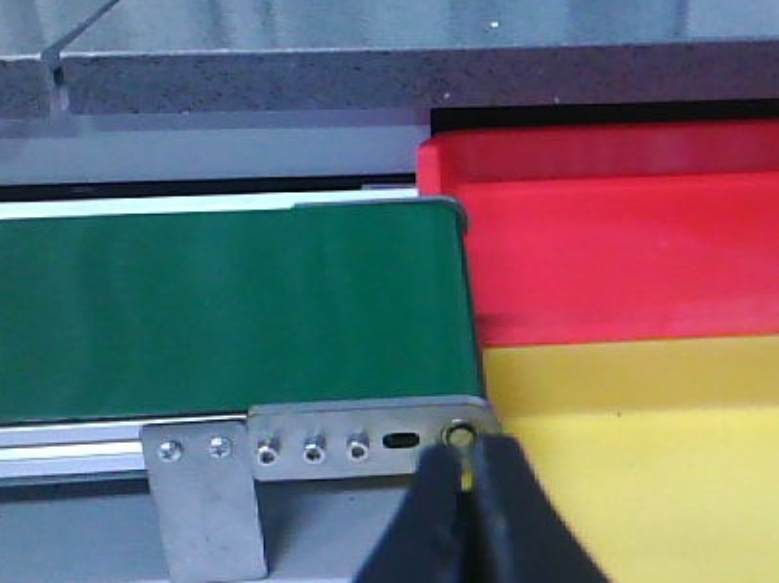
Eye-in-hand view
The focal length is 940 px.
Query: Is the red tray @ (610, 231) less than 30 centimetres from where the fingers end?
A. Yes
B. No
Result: B.
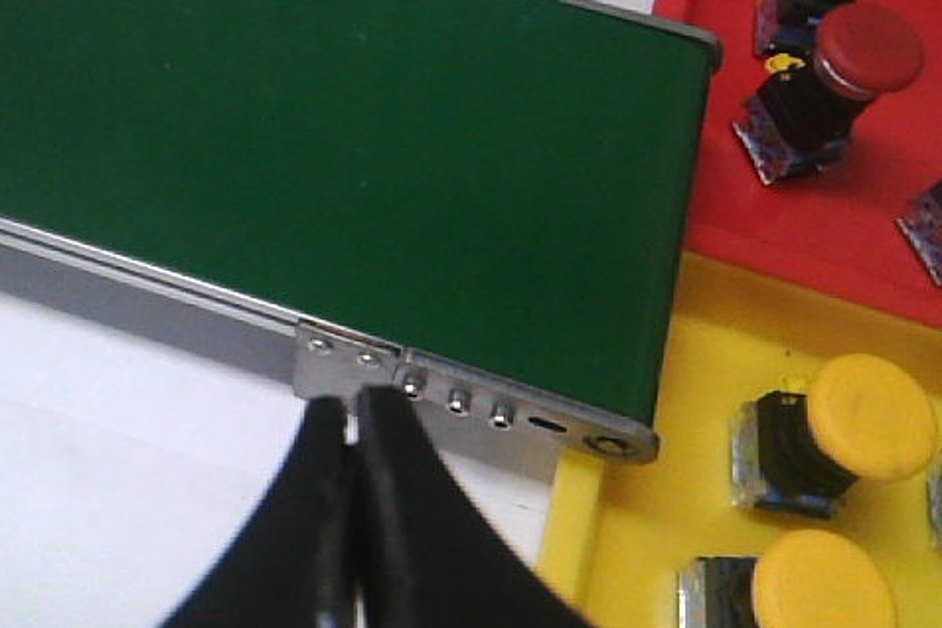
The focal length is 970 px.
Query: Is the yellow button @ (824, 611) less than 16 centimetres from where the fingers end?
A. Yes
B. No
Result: B.
